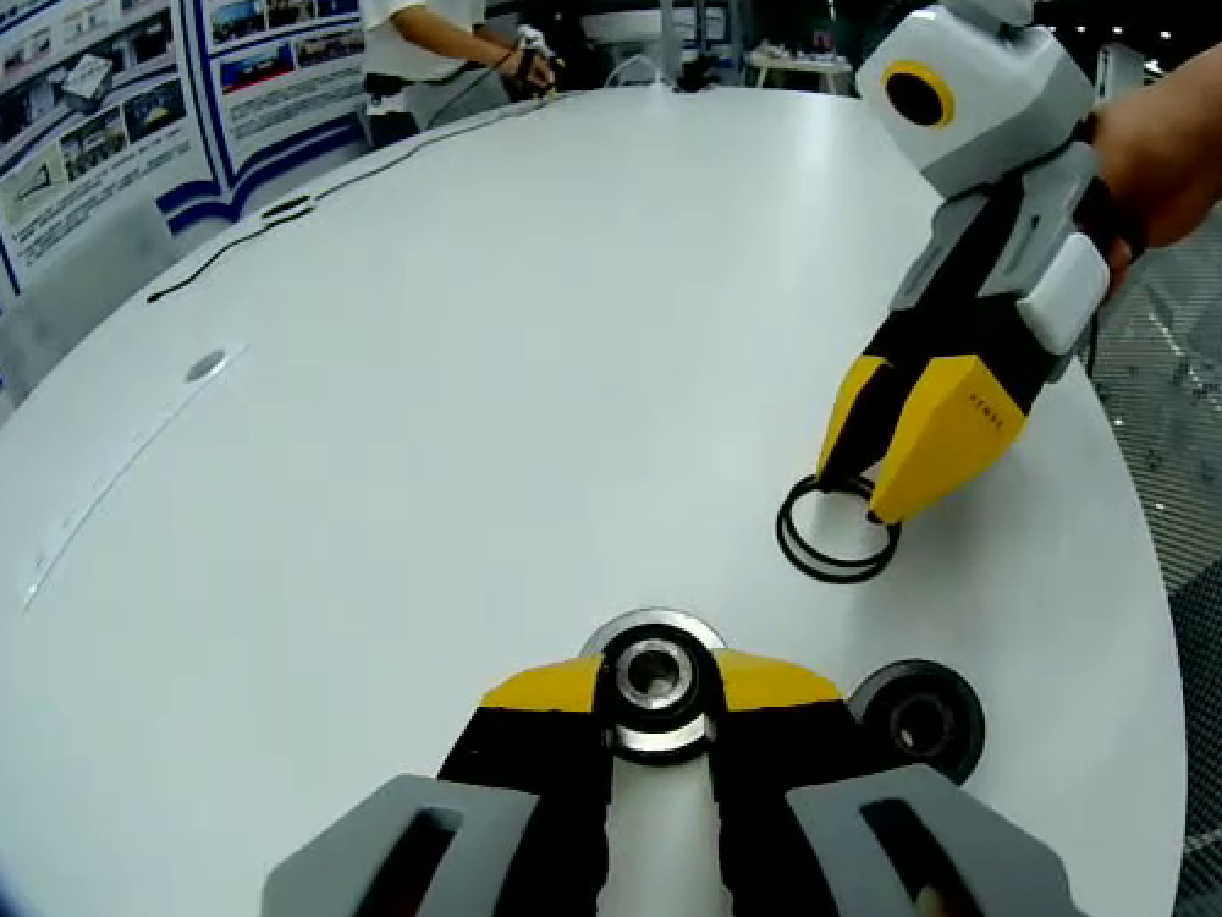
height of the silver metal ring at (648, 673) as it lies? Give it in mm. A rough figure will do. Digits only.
22

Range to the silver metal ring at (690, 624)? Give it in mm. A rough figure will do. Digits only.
131

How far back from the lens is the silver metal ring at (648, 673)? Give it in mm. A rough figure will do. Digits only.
125

